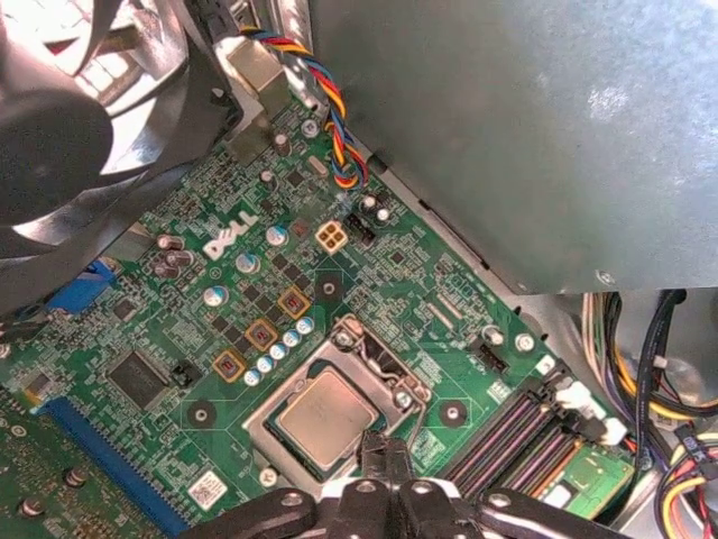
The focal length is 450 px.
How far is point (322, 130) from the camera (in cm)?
19.2
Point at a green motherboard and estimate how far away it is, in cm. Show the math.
Pixel: (155, 364)
Endpoints: (153, 485), (422, 219)
Size in pixels = sqrt((422 - 153)^2 + (485 - 219)^2) = 378 px
Actual size: about 16.2 cm
Distance from the camera = focal length * actual size / size in pixels = 450 * 16.2 / 378 = 19.3 cm
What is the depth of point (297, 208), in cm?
19.6
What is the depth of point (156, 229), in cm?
19.2
